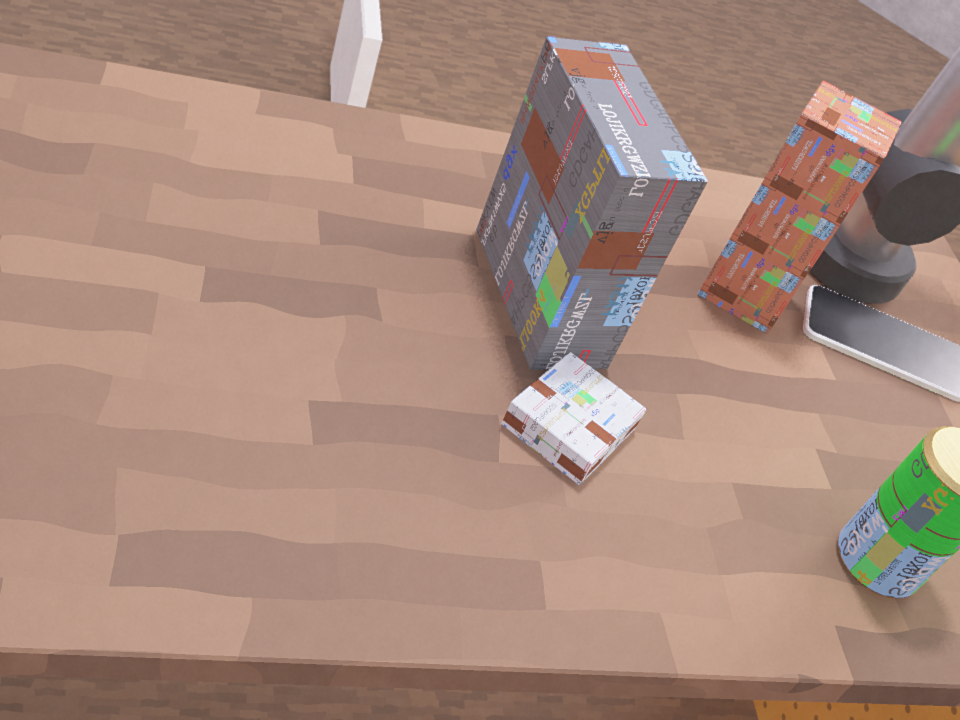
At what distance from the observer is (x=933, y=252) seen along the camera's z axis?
1138mm

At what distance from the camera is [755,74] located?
9.754ft

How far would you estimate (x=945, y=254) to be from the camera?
1.142 meters

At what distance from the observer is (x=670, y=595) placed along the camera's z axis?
742 mm

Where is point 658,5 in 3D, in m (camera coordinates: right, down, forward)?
(0.499, -0.991, 3.094)

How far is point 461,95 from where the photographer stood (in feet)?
8.184

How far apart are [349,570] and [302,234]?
0.311 metres

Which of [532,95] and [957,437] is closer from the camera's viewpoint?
[957,437]

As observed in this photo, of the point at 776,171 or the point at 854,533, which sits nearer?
the point at 854,533

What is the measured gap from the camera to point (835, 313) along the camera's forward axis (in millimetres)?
1002

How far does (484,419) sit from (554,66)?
0.262 meters

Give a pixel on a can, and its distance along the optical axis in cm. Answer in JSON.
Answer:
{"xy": [908, 520], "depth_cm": 74.5}

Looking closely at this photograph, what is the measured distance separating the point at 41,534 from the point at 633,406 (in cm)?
41.3

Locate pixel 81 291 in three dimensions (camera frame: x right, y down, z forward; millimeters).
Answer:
(-280, -48, 779)

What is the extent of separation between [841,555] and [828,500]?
0.055 meters

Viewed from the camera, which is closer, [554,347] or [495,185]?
[554,347]

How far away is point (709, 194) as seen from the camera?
1.093m

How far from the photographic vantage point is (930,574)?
77.5cm
